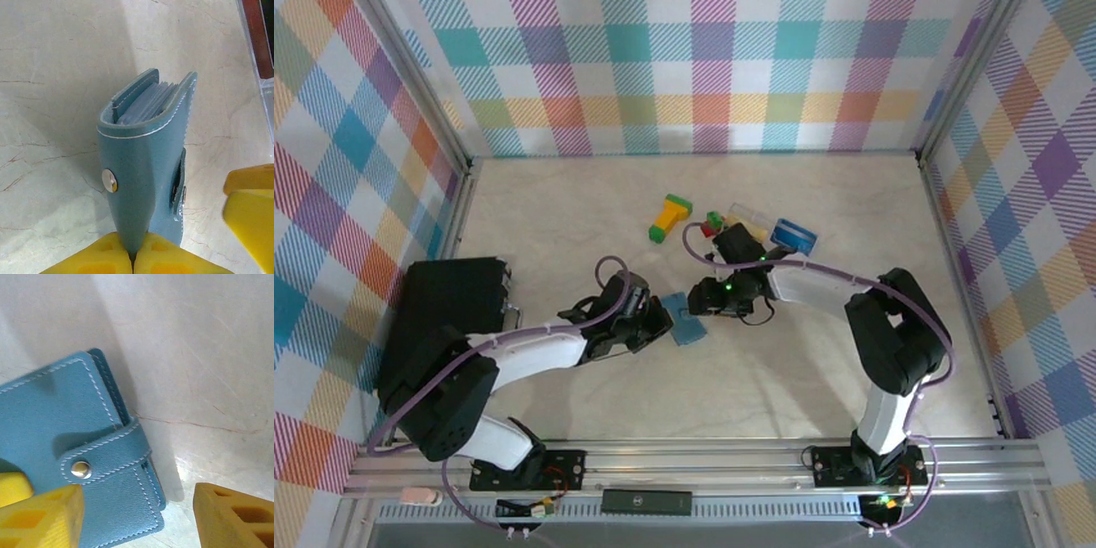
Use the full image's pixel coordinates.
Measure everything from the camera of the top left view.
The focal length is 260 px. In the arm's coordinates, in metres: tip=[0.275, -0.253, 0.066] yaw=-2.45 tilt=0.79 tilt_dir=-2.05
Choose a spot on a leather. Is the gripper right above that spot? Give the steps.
Leather: at (143, 159)
Where the gripper would land: (68, 213)
Error right in the picture ≈ -0.006 m (as if seen from straight overhead; perspective puts the point's pixel right of the landing spot)
Error up in the picture ≈ 0.036 m
Picture right, in the arm's axes = (cos(yaw), sin(yaw)) = (cos(-2.45), sin(-2.45)) = (-0.770, -0.638)
Picture up, in the arm's axes = (-sin(yaw), cos(yaw)) = (0.638, -0.770)
Move = error right × picture right + error up × picture up = -0.006 × (-0.770, -0.638) + 0.036 × (0.638, -0.770) = (0.028, -0.024) m
Target = tip + move = (0.275, -0.253) + (0.028, -0.024) = (0.303, -0.277) m
Length of the move = √(0.028² + (-0.024)²) = 0.037 m
Lined up (within 0.02 m)? 0.037 ≥ 0.02, so no
